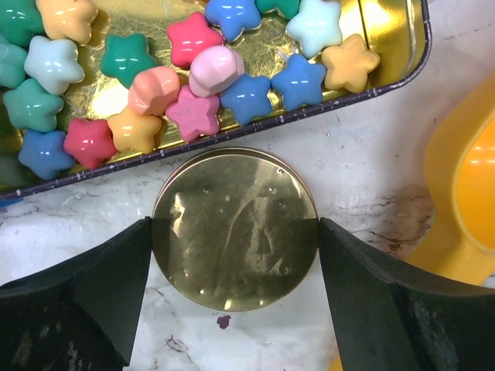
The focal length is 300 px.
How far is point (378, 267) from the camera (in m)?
0.087
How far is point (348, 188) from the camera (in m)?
0.156
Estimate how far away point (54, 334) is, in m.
0.071
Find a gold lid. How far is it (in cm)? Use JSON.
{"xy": [236, 218], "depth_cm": 14.1}
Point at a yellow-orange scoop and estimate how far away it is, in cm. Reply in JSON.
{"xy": [456, 250], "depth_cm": 12.0}
